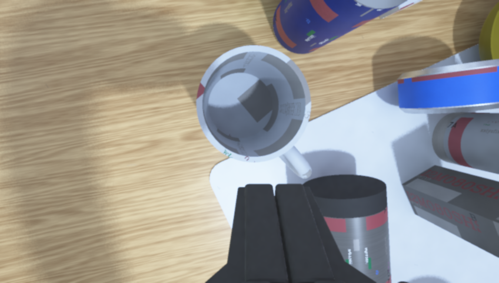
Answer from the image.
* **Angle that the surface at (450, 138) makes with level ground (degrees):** 90
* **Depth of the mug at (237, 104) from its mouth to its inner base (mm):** 83
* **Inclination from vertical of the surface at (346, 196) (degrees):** 1
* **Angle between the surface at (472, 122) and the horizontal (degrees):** 90
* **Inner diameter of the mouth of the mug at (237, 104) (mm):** 65
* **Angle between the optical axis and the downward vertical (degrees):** 10
